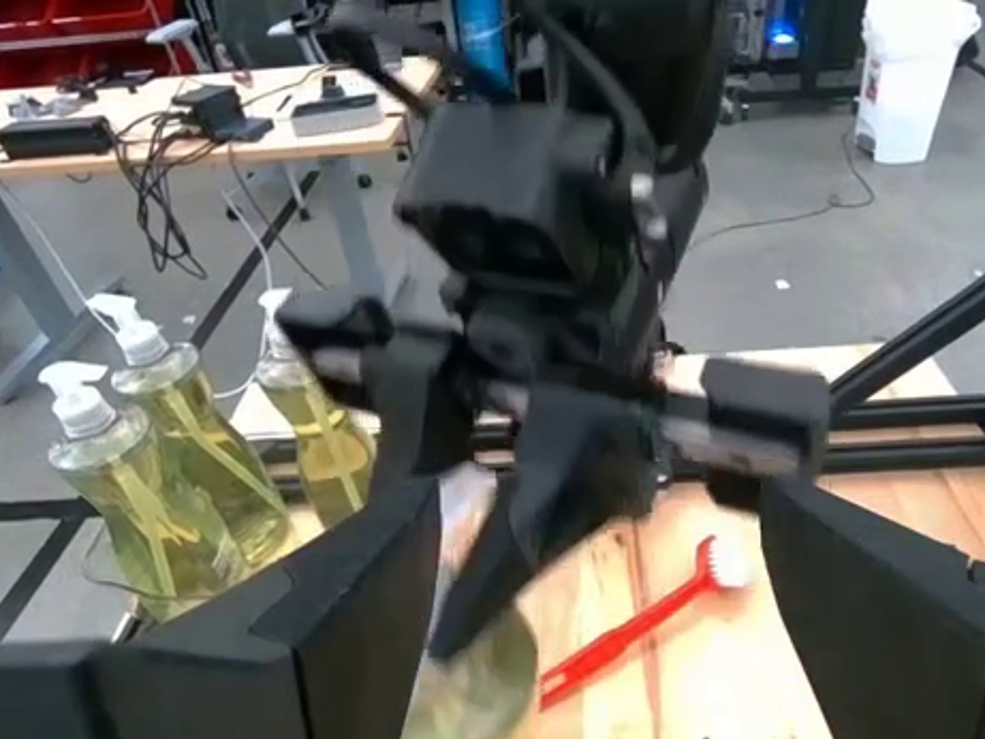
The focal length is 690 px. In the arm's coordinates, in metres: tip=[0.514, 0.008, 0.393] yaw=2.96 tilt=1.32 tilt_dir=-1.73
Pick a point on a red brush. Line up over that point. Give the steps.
Red brush: at (721, 569)
Going straight down, the gripper lands: below the image
Offset right in the image ≈ 0.092 m
Offset up in the image ≈ 0.275 m
Image right, in the arm's axes = (cos(yaw), sin(yaw)) = (cos(2.96), sin(2.96)) = (-0.984, 0.181)
Image up, in the arm's axes = (-sin(yaw), cos(yaw)) = (-0.181, -0.984)
Move = offset right × image right + offset up × image up = 0.092 × (-0.984, 0.181) + 0.275 × (-0.181, -0.984) = (-0.140, -0.254) m
Target = tip + move = (0.514, 0.008) + (-0.140, -0.254) = (0.374, -0.246) m
Distance to move = √((-0.140)² + (-0.254)²) = 0.290 m
Lined up before the move (within 0.02 m)? 0.290 ≥ 0.02, so no
